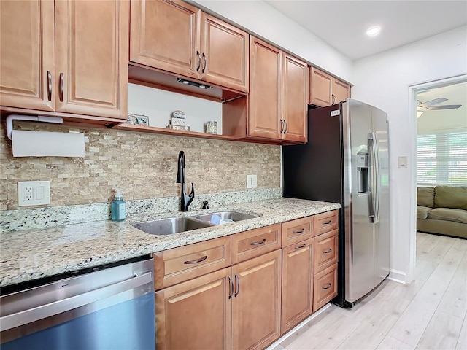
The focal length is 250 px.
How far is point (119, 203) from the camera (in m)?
1.452
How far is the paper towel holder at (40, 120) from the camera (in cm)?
114.9
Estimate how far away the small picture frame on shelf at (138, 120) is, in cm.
160.0
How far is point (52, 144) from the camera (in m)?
1.251
